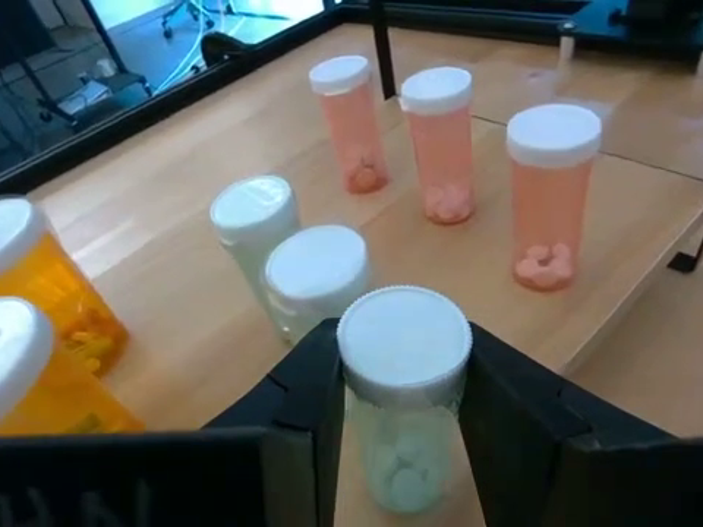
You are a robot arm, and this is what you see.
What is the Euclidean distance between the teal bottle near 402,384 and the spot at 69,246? Around 35.2 cm, point to point.
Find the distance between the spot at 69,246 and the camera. The spot at 69,246 sits about 35.7 cm away.
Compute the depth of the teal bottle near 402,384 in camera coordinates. Roughly 8.4 cm.
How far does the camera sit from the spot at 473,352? Somewhere near 9.1 cm.
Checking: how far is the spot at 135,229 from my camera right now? I'd estimate 35.3 cm.
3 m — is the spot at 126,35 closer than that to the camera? no
